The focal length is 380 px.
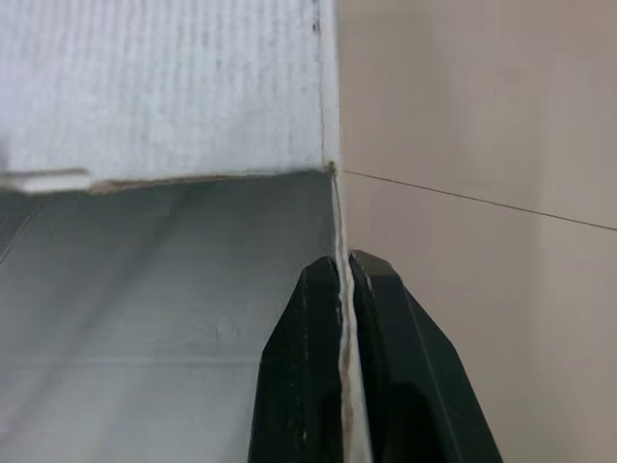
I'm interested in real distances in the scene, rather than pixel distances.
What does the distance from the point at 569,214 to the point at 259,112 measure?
159 millimetres

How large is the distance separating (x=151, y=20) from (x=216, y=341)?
0.097 meters

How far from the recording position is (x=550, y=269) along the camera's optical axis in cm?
15.4

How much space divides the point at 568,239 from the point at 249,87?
0.158 metres

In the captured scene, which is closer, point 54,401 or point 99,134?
point 99,134

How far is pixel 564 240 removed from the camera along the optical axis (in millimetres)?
162

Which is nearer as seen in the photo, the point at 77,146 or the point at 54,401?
the point at 77,146

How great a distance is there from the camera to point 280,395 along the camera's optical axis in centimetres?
5.9

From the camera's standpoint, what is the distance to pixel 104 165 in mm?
69

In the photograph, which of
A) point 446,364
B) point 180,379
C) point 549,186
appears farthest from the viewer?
point 549,186

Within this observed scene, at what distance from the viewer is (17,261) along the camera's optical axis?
156mm

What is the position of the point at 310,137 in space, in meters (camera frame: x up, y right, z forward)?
(0.018, 0.001, 0.067)

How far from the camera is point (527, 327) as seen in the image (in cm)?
13.9

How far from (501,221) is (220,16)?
14.6 cm

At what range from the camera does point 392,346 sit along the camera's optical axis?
0.202ft

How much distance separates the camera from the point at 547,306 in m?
0.144

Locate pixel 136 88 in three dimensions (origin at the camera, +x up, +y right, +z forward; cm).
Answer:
(2.9, -3.3, 7.2)

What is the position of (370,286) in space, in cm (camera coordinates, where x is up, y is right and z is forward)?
(-0.9, 1.2, 7.1)

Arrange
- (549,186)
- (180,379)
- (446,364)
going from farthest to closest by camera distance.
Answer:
1. (549,186)
2. (180,379)
3. (446,364)

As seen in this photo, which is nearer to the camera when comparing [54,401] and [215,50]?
[215,50]

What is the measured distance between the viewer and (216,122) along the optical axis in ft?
0.228

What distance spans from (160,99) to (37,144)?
0.079 ft
